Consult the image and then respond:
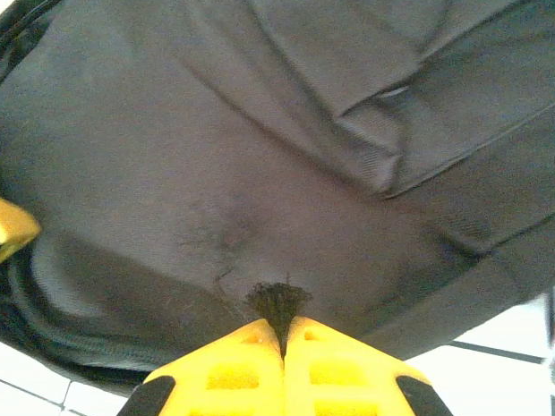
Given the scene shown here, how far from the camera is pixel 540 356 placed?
0.176 m

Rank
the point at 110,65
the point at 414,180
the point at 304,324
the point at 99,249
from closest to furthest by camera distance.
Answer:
the point at 304,324 → the point at 414,180 → the point at 99,249 → the point at 110,65

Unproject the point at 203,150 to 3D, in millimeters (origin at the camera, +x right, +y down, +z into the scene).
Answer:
(-42, -33, 202)

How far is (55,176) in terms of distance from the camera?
0.220m

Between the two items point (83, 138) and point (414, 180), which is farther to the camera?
point (83, 138)

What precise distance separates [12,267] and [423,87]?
0.239 m

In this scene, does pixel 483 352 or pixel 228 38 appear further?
pixel 228 38

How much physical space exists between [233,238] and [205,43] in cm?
11.9

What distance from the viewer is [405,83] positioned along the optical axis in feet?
0.591

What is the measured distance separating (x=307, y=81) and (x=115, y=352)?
6.77 inches

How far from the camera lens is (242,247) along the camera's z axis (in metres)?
0.186

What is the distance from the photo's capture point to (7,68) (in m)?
0.245

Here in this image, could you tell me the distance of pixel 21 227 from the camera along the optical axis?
0.595 ft

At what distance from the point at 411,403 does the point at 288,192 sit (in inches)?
5.45

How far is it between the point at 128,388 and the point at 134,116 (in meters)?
0.154

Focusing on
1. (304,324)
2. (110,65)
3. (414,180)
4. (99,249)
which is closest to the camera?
(304,324)

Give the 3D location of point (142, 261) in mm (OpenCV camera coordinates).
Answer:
(-74, 30, 194)

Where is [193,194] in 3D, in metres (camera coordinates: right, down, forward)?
(-0.047, -0.007, 0.197)

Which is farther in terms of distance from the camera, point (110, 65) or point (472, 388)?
point (110, 65)

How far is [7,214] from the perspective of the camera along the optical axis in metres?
0.178

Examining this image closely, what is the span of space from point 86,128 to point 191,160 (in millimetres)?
80

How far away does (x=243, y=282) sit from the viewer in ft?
0.592

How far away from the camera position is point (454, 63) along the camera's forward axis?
0.584 ft
